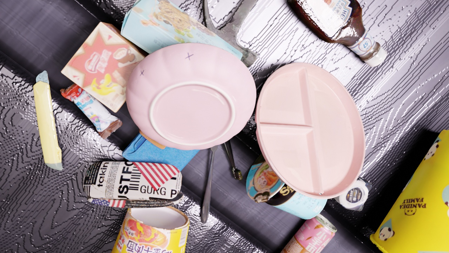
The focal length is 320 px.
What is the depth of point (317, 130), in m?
0.523
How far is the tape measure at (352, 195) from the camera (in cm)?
64.4
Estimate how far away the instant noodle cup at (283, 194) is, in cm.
58.6
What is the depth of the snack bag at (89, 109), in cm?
52.8
